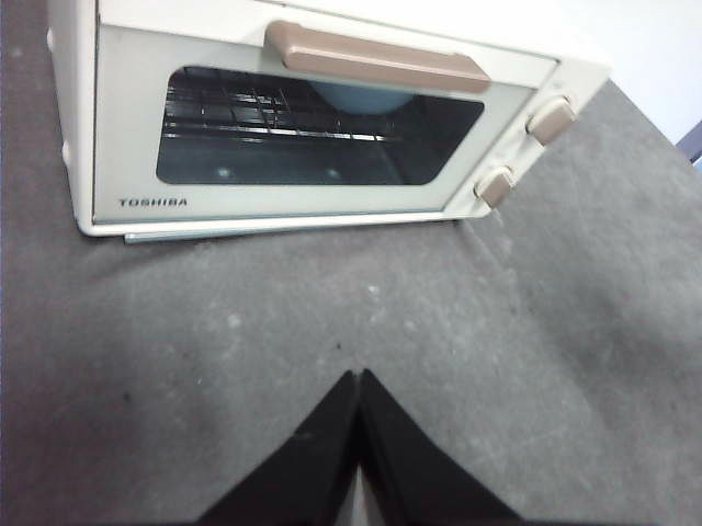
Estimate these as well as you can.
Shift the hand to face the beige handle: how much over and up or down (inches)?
0.3in to the right / 3.2in up
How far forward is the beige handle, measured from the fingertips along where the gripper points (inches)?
6.8in
